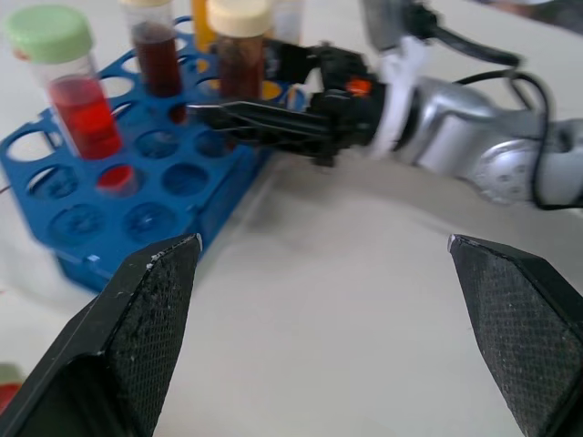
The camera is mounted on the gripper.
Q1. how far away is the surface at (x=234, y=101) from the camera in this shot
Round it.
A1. 21 centimetres.

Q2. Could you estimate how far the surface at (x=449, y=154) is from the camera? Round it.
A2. 23 centimetres.

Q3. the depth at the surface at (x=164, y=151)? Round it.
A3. 24 centimetres.

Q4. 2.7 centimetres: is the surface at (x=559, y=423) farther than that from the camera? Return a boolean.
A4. True

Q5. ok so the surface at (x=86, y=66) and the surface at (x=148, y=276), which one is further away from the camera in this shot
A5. The surface at (x=86, y=66).

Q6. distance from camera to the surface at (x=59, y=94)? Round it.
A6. 18 centimetres.

